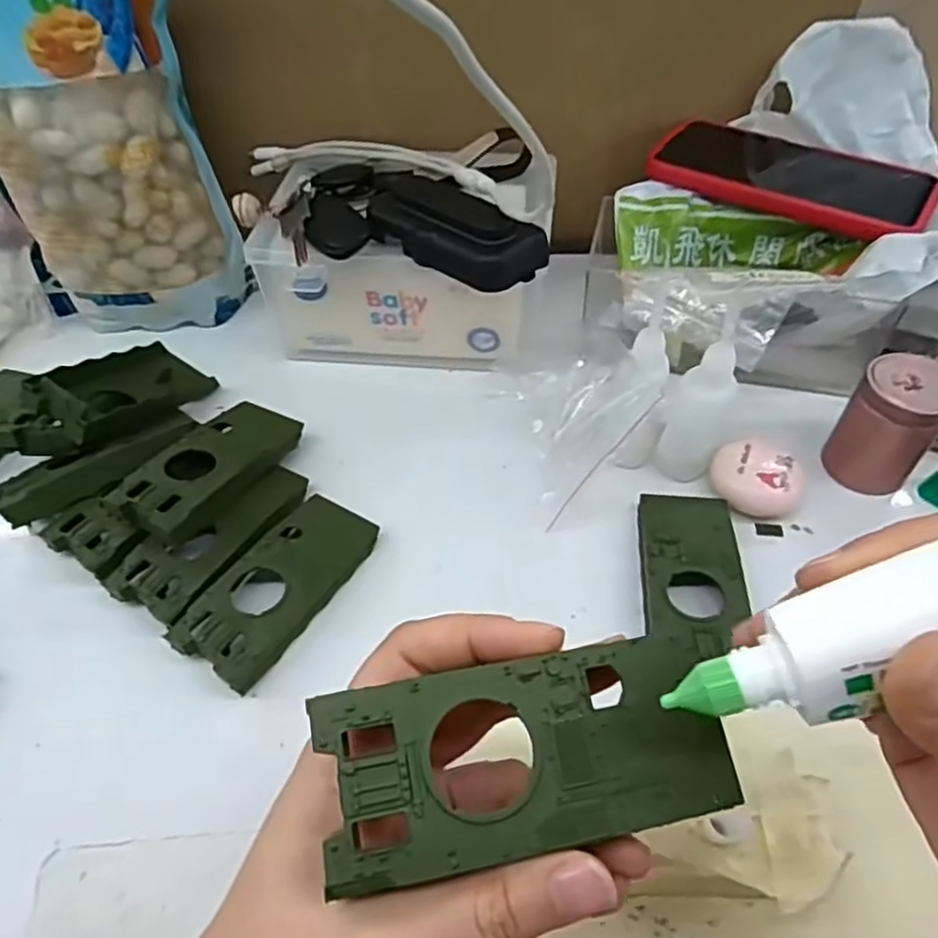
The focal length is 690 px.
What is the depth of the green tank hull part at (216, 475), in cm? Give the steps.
Opposite edges: (137, 526), (285, 416)
Real size ~ 10.0 cm
Apparent size = sqrt((285 - 137)**2 + (526 - 416)**2) = 184 px
Distance from the camera = focal length * real size / apparent size = 690 * 10.0 / 184 = 37.5 cm
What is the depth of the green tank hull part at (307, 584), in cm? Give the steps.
Opposite edges: (355, 513), (214, 672)
Real size ~ 10.5 cm
Apparent size = sqrt((355 - 214)**2 + (672 - 513)**2) = 213 px
Distance from the camera = focal length * real size / apparent size = 690 * 10.5 / 213 = 34.0 cm
